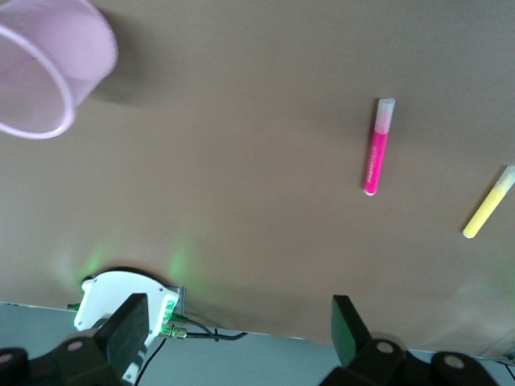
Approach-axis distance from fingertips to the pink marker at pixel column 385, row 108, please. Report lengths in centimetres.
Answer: Looks like 16.2 cm.
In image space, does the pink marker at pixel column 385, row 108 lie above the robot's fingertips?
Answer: Yes.
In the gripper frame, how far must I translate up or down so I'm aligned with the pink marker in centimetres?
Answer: 13.7 cm up relative to the gripper axis.
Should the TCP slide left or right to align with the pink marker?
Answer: It's right for the pink marker.
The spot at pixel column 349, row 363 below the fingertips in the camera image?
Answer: Yes.
